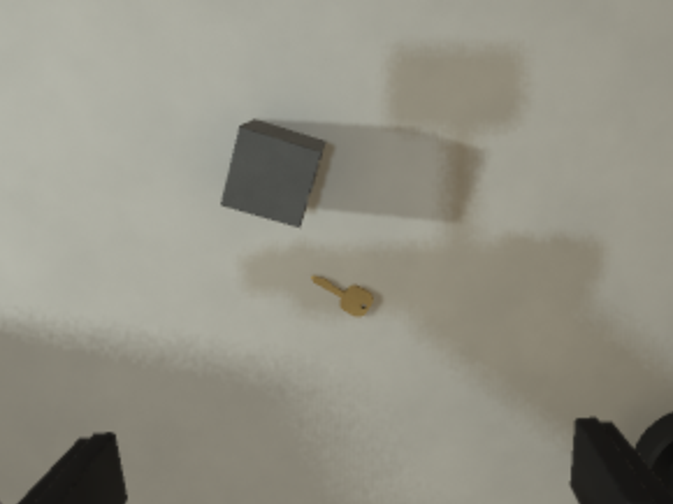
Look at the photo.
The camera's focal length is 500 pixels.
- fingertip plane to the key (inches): 8.9
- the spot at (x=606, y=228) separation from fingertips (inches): 11.4
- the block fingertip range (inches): 7.4
